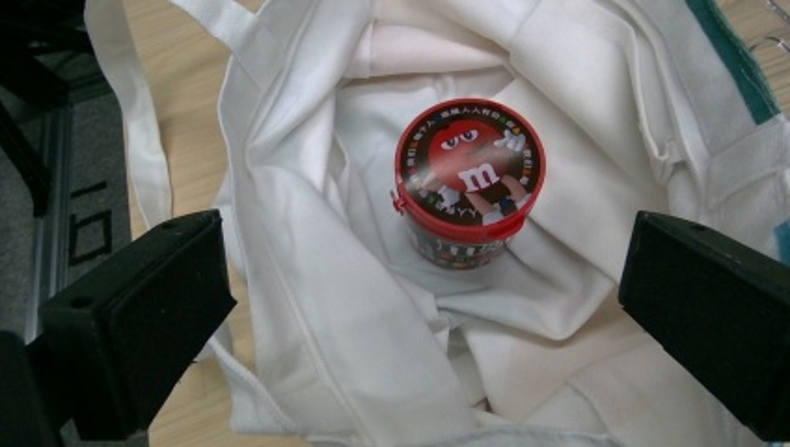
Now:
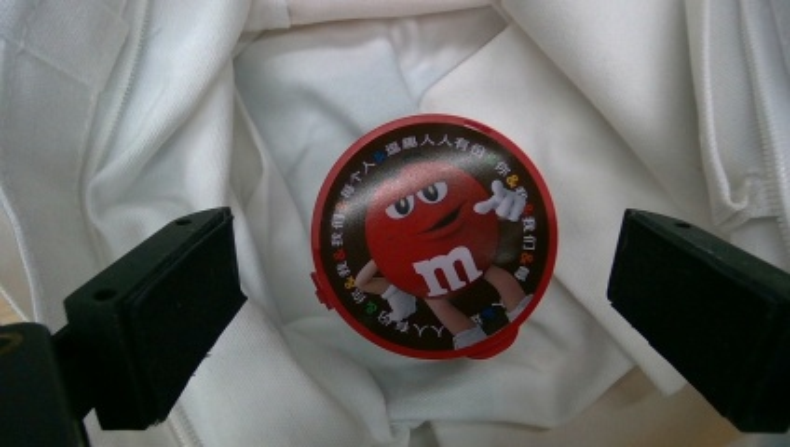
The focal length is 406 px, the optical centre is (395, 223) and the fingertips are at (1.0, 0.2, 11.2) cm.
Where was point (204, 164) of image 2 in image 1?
[314, 146]
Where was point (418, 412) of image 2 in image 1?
[456, 304]
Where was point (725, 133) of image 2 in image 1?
[653, 120]
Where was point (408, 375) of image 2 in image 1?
[449, 288]
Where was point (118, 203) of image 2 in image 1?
[260, 164]
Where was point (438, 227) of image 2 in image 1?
[472, 153]
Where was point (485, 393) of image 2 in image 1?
[505, 302]
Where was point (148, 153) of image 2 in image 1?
[282, 134]
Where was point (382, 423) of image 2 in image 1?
[432, 306]
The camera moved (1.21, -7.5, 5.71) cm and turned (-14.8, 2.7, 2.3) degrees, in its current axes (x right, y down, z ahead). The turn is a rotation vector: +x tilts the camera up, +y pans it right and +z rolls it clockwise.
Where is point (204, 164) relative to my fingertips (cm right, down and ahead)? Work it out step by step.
Match in image 1: (314, 146)
Lens distortion: small
Without the rotation = (314, 146) rotated by (14.8, -2.7, -2.3) degrees = (280, 32)
Parallax in y = 32 - 164 = -132 px
Pixels from centre = 32 - 223 = -191 px
Depth = (focal length * move down - pixels from centre * move ahead) / parallax = (406 * (-7.5) - (-191) * 5.71) / (-132) = (-3045 - (-1090.61)) / (-132) = -1954.39 / (-132) = 14.8 cm
Right of the camera = (x - centre x) * depth / focal length = (204 - 395) * 14.8 / 406 = -7.0 cm
Down from the camera = (y - centre y) * depth / focal length = (164 - 223) * 14.8 / 406 = -2.2 cm
From the fingertips = (right, down, depth) - fingertips = (-7.0, -2.2, 14.8) - (1.0, 0.2, 11.2) = (-8.0, -2.4, 3.6) cm
Between the fingers? no
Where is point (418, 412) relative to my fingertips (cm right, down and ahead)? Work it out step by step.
Match in image 1: (456, 304)
Lens distortion: small
Without the rotation = (456, 304) rotated by (14.8, -2.7, -2.3) degrees = (437, 196)
Parallax in y = 196 - 412 = -216 px
Pixels from centre = 196 - 223 = -27 px
Depth = (focal length * move down - pixels from centre * move ahead) / parallax = (406 * (-7.5) - (-27) * 5.71) / (-216) = (-3045 - (-154.17)) / (-216) = -2890.83 / (-216) = 13.4 cm
Right of the camera = (x - centre x) * depth / focal length = (418 - 395) * 13.4 / 406 = 0.8 cm
Down from the camera = (y - centre y) * depth / focal length = (412 - 223) * 13.4 / 406 = 6.2 cm
From the fingertips = (right, down, depth) - fingertips = (0.8, 6.2, 13.4) - (1.0, 0.2, 11.2) = (-0.2, 6.0, 2.2) cm
Between the fingers? no
